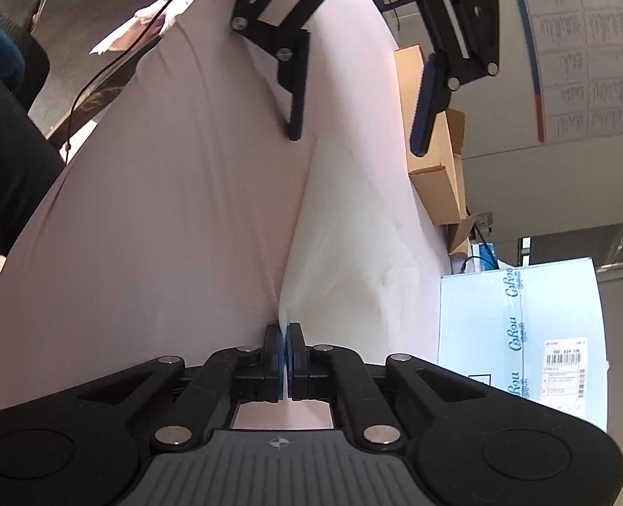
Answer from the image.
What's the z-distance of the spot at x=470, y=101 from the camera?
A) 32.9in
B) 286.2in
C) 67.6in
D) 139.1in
C
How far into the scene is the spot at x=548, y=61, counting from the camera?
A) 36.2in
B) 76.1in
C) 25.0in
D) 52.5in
D
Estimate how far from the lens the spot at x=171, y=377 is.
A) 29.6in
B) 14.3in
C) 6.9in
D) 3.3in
D
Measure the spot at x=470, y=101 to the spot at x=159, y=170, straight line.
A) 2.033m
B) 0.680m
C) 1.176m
A
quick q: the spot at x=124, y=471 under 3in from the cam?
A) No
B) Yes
B
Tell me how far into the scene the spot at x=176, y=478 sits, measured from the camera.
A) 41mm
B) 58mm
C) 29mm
A
